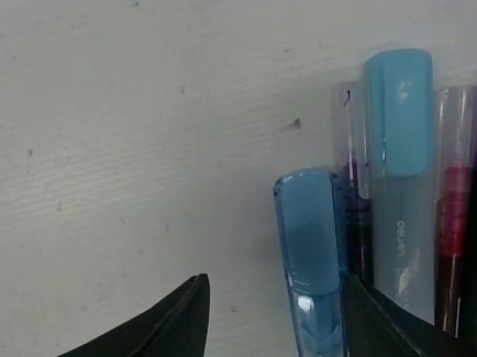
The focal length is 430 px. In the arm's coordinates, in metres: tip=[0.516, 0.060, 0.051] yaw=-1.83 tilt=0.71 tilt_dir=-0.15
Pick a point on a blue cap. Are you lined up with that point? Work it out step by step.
Blue cap: at (308, 194)
Spot straight below the gripper: (280, 246)
Error right in the image ≈ 0.011 m
Error up in the image ≈ 0.021 m
Image right, in the arm's axes = (cos(yaw), sin(yaw)) = (cos(-1.83), sin(-1.83)) = (-0.256, -0.967)
Image up, in the arm's axes = (-sin(yaw), cos(yaw)) = (0.967, -0.256)
Move = error right × image right + error up × image up = 0.011 × (-0.256, -0.967) + 0.021 × (0.967, -0.256) = (0.017, -0.016) m
Target = tip + move = (0.516, 0.060) + (0.017, -0.016) = (0.533, 0.044) m
Distance to move = √(0.017² + (-0.016)²) = 0.023 m
Lined up (within 0.02 m)? 0.023 ≥ 0.02, so no
